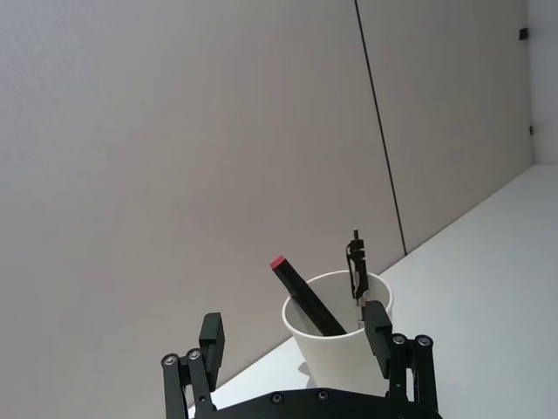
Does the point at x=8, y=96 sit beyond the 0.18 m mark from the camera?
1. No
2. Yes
2. Yes
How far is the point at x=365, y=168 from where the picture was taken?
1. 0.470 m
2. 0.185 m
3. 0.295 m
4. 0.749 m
1. 0.470 m
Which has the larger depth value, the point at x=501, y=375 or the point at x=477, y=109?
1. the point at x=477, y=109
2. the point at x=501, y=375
1. the point at x=477, y=109
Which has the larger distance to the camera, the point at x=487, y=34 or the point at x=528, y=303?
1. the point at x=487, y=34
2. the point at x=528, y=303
1. the point at x=487, y=34
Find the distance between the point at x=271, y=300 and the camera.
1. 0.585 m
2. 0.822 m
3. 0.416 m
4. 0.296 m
3. 0.416 m
